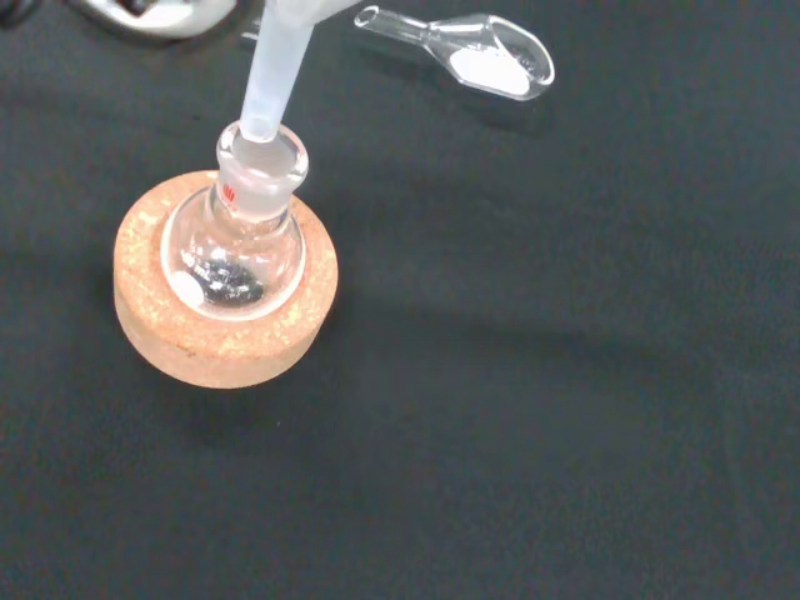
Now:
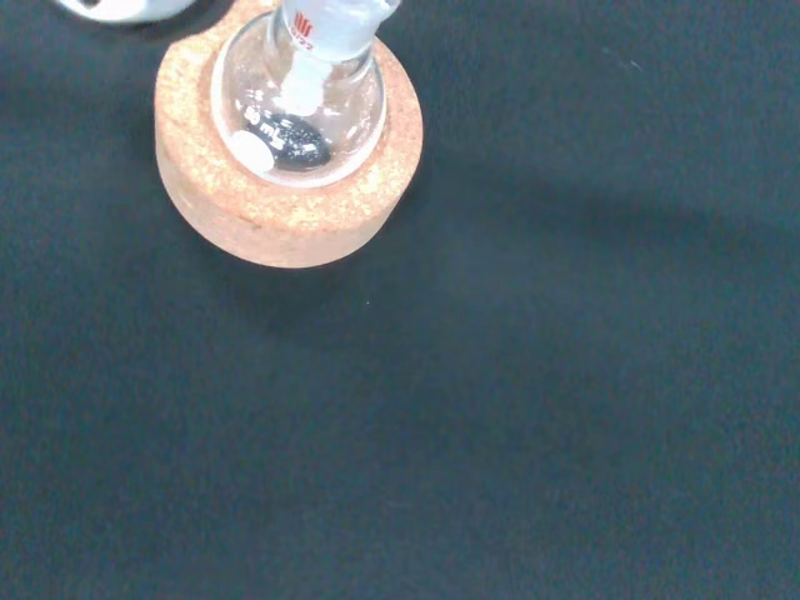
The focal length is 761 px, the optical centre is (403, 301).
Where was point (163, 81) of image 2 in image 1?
[122, 238]
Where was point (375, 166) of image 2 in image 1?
[296, 305]
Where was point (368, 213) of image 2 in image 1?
[286, 343]
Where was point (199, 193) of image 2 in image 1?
[145, 326]
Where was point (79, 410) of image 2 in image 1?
[33, 519]
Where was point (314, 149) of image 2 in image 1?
[247, 290]
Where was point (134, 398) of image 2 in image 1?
[81, 507]
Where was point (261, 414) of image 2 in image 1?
[194, 518]
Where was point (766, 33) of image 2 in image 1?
[621, 185]
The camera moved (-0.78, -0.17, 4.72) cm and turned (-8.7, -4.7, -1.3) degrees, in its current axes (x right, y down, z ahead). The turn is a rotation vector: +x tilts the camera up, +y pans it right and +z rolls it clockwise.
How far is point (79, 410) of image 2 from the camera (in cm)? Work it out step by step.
In image 1: (33, 519)
Lens distortion: small
Corrected for the turn = (33, 519) rotated by (8.7, 4.7, 1.3) degrees = (114, 386)
Parallax in x = 114 - 79 = 35 px
Pixels from centre = 114 - 403 = -289 px
Depth = (focal length * move right - pixels from centre * move ahead) / parallax = (761 * (-0.78) - (-289) * 4.72) / 35 = (-593.58 - (-1364.08)) / 35 = 770.5 / 35 = 22.0 cm
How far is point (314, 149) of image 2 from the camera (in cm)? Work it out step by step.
In image 1: (247, 290)
Lens distortion: small
Corrected for the turn = (247, 290) rotated by (8.7, 4.7, 1.3) degrees = (311, 171)
Parallax in y = 171 - 149 = 22 px
Pixels from centre = 171 - 301 = -130 px
Depth = (focal length * move down - pixels from centre * move ahead) / parallax = (761 * (-0.17) - (-130) * 4.72) / 22 = (-129.37 - (-613.6)) / 22 = 484.23 / 22 = 22.0 cm
